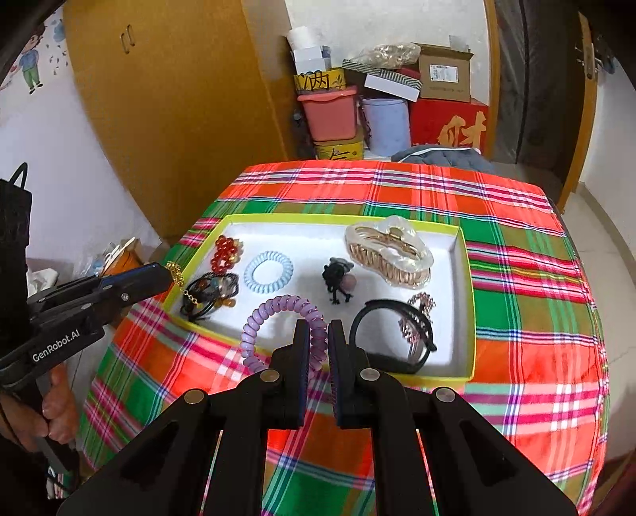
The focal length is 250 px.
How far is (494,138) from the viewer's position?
89.0cm

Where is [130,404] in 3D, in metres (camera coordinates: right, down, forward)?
(-0.202, 0.150, 0.175)

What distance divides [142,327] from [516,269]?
43.8 centimetres

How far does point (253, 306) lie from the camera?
23.3 cm

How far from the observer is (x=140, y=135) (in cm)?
64.1

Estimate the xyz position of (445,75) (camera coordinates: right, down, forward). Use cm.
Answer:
(53.1, -78.8, 66.8)

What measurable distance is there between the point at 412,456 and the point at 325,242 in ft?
0.792

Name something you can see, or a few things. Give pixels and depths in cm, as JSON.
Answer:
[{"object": "white tray floor", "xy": [310, 254], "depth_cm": 26.4}]

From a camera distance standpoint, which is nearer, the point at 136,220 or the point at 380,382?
the point at 380,382

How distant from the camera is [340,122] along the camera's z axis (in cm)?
81.9

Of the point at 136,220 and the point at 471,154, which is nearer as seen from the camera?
the point at 471,154

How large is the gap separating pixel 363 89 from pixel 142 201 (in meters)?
1.085

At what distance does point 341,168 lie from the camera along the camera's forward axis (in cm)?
37.7

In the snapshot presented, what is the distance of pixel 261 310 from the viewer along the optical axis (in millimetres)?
143

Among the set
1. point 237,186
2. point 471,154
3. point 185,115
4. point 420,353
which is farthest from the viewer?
point 471,154

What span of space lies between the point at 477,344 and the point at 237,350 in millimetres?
211

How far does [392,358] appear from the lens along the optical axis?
0.161m

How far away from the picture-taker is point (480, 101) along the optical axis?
762 millimetres
